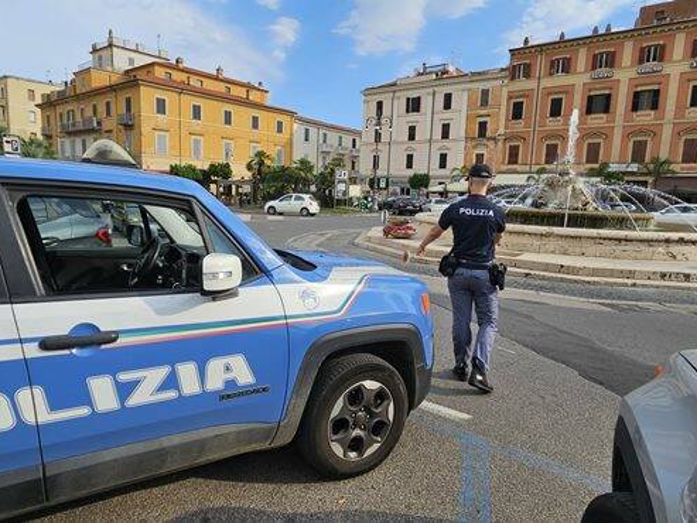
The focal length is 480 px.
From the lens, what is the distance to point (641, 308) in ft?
26.9

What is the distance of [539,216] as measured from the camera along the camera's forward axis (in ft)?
49.0

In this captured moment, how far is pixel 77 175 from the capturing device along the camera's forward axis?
79.1 inches

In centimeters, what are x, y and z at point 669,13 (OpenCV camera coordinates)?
(3115, -2427, 4978)

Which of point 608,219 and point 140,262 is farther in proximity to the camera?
point 608,219

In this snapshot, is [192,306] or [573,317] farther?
[573,317]

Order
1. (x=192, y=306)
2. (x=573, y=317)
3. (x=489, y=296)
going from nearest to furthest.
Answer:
1. (x=192, y=306)
2. (x=489, y=296)
3. (x=573, y=317)

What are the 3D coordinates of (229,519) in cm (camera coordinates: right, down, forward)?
(-61, 133, 242)

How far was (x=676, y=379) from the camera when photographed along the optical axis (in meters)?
1.85

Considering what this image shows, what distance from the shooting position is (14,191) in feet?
6.08

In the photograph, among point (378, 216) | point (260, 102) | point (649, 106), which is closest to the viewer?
point (378, 216)

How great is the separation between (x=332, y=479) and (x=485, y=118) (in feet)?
178

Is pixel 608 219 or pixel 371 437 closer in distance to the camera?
pixel 371 437

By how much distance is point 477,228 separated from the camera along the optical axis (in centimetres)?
414

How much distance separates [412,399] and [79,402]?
2007 mm

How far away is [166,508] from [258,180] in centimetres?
4854

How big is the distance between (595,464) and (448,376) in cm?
156

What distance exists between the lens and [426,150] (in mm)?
56923

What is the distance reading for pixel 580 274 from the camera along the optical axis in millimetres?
10493

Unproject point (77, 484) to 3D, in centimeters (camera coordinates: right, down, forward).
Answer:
(-114, 93, 192)

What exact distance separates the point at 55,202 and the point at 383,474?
2.40 m

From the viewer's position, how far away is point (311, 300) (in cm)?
253

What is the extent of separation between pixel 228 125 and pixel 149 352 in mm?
54126
